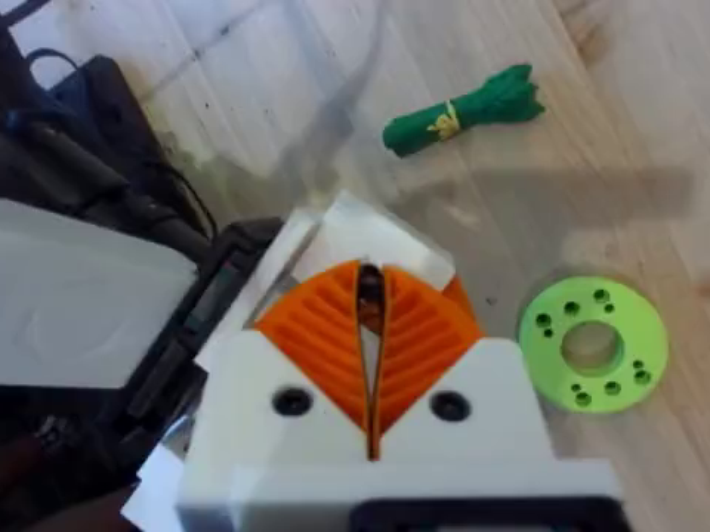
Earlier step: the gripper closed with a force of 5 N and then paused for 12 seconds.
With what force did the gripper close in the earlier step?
The gripper closed with a force of 5 N.
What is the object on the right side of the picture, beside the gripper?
It is a lime green disc with a large hole in the middle and smaller holes around it.
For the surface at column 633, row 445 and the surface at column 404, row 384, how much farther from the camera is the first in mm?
Around 246 mm
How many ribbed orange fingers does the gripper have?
The gripper has two ribbed orange fingers.
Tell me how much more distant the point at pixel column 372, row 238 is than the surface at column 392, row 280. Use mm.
Around 37 mm
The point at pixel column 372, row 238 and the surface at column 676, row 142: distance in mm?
Around 249 mm
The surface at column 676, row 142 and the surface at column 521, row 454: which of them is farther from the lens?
The surface at column 676, row 142
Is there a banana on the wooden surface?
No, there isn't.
